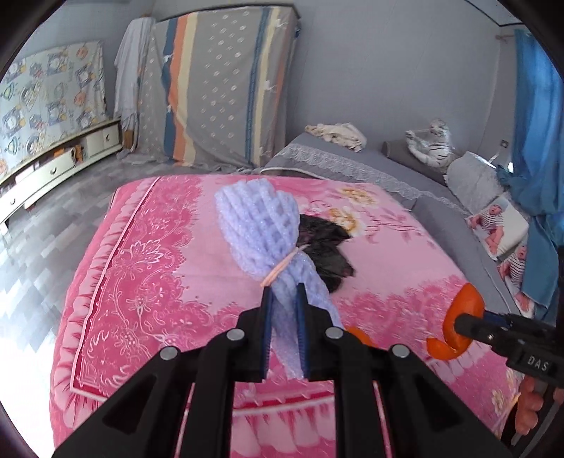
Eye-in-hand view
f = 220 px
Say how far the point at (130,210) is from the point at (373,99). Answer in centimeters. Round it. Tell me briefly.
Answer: About 221 cm, straight-line.
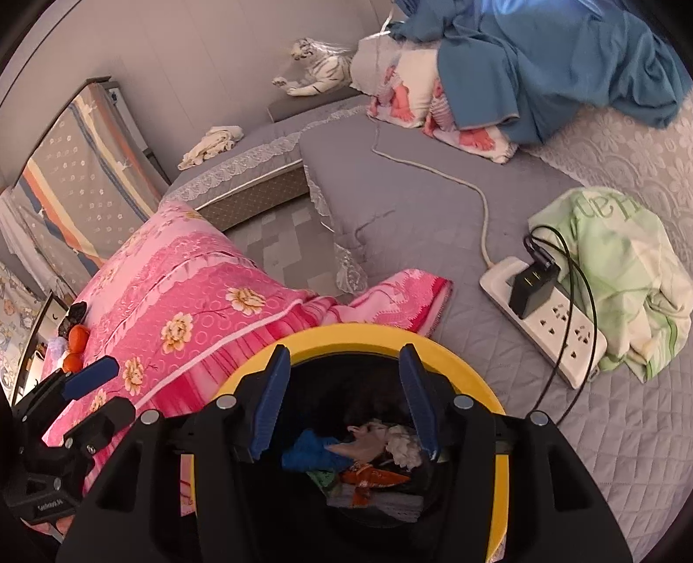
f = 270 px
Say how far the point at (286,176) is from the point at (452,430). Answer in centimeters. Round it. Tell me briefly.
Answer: About 151 cm, straight-line.
